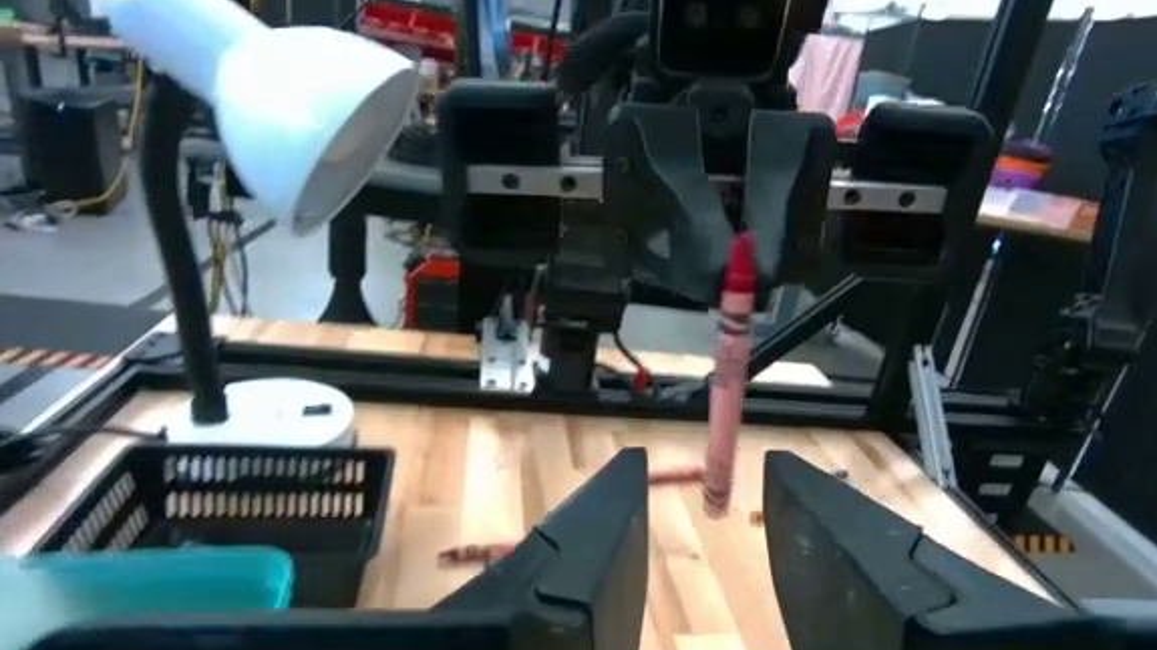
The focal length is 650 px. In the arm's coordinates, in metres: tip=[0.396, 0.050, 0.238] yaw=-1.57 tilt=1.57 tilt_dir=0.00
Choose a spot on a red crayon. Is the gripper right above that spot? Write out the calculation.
Red crayon: pixel (739, 274)
Going straight down, the gripper lands: below the image
Offset right in the image ≈ 0.009 m
Offset up in the image ≈ 0.065 m
Image right, in the arm's axes = (cos(yaw), sin(yaw)) = (cos(-1.57), sin(-1.57)) = (0.001, -1.000)
Image up, in the arm's axes = (-sin(yaw), cos(yaw)) = (1.000, 0.001)
Move = offset right · image right + offset up · image up = 0.009 · (0.001, -1.000) + 0.065 · (1.000, 0.001) = (0.065, -0.009) m
Target = tip + move = (0.396, 0.050) + (0.065, -0.009) = (0.461, 0.041) m
Distance to move = √(0.065² + (-0.009)²) = 0.066 m
Lined up (within 0.02 m)? 0.066 ≥ 0.02, so no
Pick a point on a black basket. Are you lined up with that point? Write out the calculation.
Black basket: pixel (296, 500)
Going straight down, the gripper lands: below the image
Offset right in the image ≈ -0.217 m
Offset up in the image ≈ 0.276 m
Image right, in the arm's axes = (cos(yaw), sin(yaw)) = (cos(-1.57), sin(-1.57)) = (0.001, -1.000)
Image up, in the arm's axes = (-sin(yaw), cos(yaw)) = (1.000, 0.001)
Move = offset right · image right + offset up · image up = -0.217 · (0.001, -1.000) + 0.276 · (1.000, 0.001) = (0.276, 0.217) m
Target = tip + move = (0.396, 0.050) + (0.276, 0.217) = (0.672, 0.267) m
Distance to move = √(0.276² + 0.217²) = 0.351 m
Lined up (within 0.02 m)? 0.351 ≥ 0.02, so no
